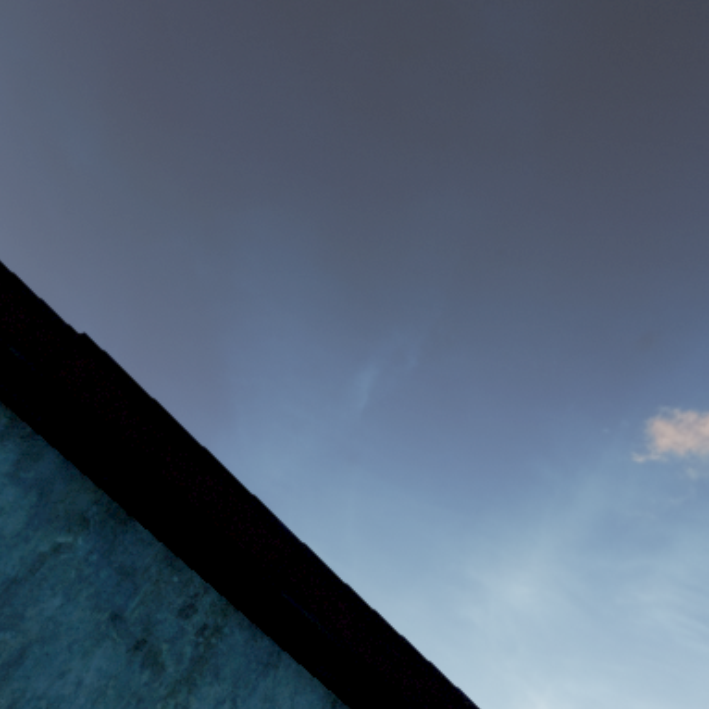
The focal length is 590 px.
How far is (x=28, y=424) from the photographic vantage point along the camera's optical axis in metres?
1.45

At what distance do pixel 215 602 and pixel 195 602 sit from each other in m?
0.06

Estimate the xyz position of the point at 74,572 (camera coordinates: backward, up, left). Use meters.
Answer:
(-1.38, -0.57, 0.72)

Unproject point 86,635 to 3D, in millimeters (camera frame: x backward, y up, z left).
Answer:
(-1337, -710, 676)

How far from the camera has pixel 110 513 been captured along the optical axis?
4.92 ft

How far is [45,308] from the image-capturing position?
153 cm

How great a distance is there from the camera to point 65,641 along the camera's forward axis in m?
1.30

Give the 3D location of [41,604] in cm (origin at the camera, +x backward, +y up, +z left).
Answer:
(-130, -62, 77)

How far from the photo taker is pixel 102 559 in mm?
1438

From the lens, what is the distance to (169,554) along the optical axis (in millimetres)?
1563

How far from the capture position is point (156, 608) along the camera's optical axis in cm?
148

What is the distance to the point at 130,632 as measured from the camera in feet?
4.63

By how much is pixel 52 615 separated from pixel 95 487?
1.12ft

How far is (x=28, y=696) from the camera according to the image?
1204 millimetres

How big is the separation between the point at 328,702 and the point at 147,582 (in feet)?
2.23

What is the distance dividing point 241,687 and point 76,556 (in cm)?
59
